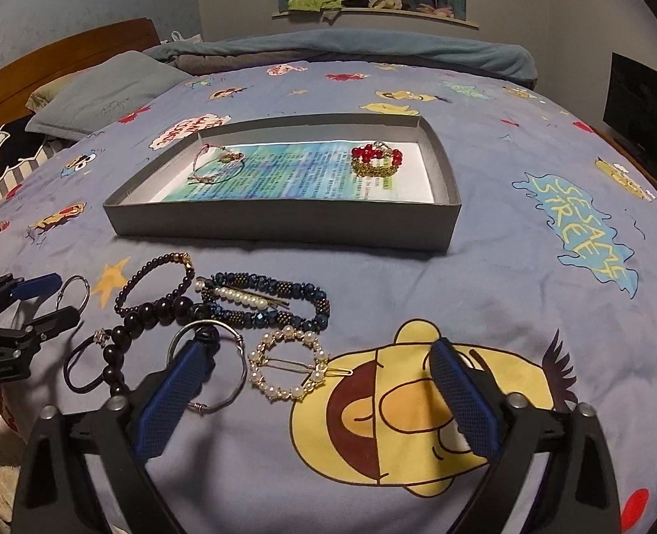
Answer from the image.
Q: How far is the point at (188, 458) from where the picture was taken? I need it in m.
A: 0.106
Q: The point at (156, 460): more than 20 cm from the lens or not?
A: Nope.
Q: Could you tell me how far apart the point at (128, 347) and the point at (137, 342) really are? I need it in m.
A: 0.009
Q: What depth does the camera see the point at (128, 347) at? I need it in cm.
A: 14.9
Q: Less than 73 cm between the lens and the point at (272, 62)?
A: Nope.
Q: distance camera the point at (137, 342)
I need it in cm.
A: 15.1
